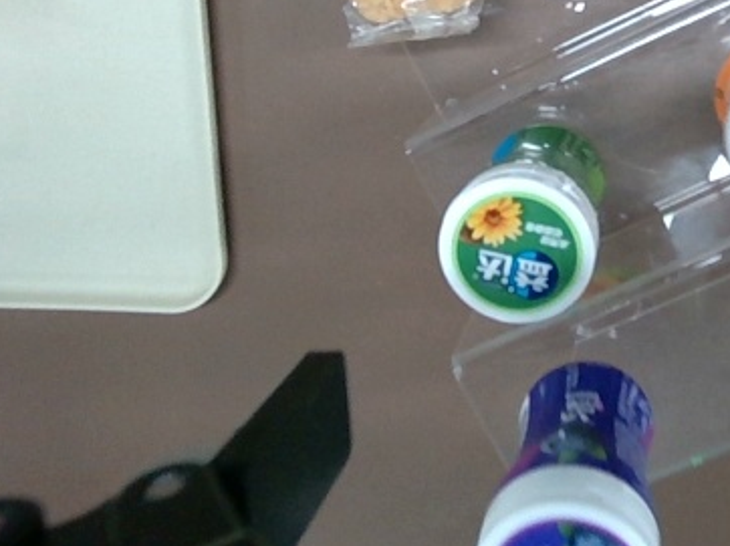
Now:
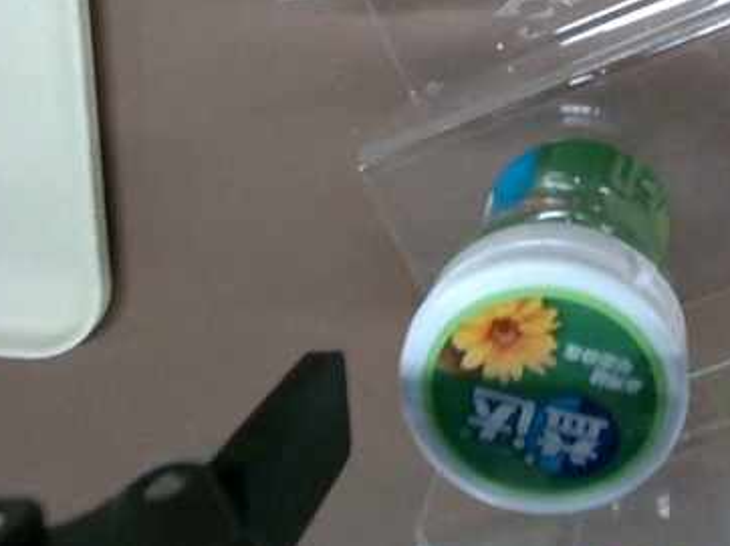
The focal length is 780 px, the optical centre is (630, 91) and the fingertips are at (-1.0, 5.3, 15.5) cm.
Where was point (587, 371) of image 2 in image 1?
[538, 237]
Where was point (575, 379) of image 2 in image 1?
[532, 242]
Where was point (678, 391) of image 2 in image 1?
[588, 247]
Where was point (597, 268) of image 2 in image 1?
[541, 181]
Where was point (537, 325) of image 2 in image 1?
[510, 212]
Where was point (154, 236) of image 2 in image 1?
[257, 222]
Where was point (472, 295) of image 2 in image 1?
[476, 198]
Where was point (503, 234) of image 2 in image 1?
[494, 169]
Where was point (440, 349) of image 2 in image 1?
[460, 229]
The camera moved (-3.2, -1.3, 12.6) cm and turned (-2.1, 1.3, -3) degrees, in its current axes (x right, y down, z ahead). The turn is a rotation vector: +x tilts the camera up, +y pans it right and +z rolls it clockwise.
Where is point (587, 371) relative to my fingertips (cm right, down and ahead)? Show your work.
Same point in image 1: (538, 237)
Lens distortion: small
Corrected for the turn = (538, 237) rotated by (2.1, -1.3, 3) degrees = (514, 203)
Disparity in y = 203 - 371 = -168 px
Pixels from centre = 203 - 91 = 112 px
Depth = (focal length * move down - pixels from centre * move ahead) / disparity = (780 * (-1.3) - 112 * 12.6) / (-168) = (-1014 - 1411.2) / (-168) = -2425.2 / (-168) = 14.4 cm
Right of the camera = (x - centre x) * depth / focal length = (587 - 630) * 14.4 / 780 = -0.8 cm
Down from the camera = (y - centre y) * depth / focal length = (371 - 91) * 14.4 / 780 = 5.2 cm
From the fingertips = (right, down, depth) - fingertips = (-0.8, 5.2, 14.4) - (-1.0, 5.3, 15.5) = (0.2, -0.1, -1.1) cm
Between the fingers? yes
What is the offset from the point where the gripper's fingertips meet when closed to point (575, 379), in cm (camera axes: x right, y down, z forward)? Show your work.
Same point in image 1: (532, 242)
Lens distortion: small
Corrected for the turn = (532, 242) rotated by (2.1, -1.3, 3) degrees = (508, 207)
Disparity in y = 207 - 379 = -172 px
Pixels from centre = 207 - 91 = 116 px
Depth = (focal length * move down - pixels from centre * move ahead) / disparity = (780 * (-1.3) - 116 * 12.6) / (-172) = (-1014 - 1461.6) / (-172) = -2475.6 / (-172) = 14.4 cm
Right of the camera = (x - centre x) * depth / focal length = (575 - 630) * 14.4 / 780 = -1.0 cm
Down from the camera = (y - centre y) * depth / focal length = (379 - 91) * 14.4 / 780 = 5.3 cm
From the fingertips = (right, down, depth) - fingertips = (-1.0, 5.3, 14.4) - (-1.0, 5.3, 15.5) = (0.0, 0.0, -1.1) cm
Between the fingers? yes
